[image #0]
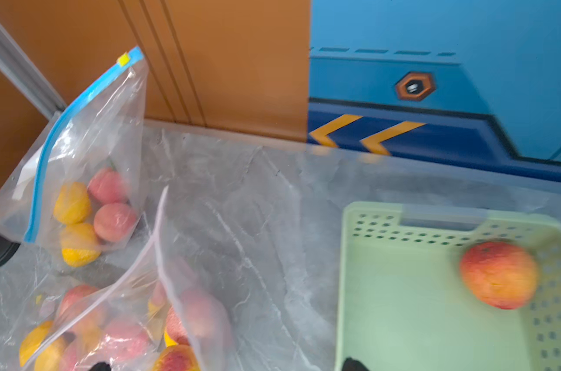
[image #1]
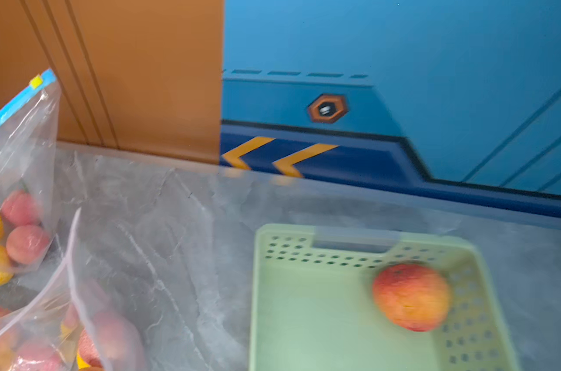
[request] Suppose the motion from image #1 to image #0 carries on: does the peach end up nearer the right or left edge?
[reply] right
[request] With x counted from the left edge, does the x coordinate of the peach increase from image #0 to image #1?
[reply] no
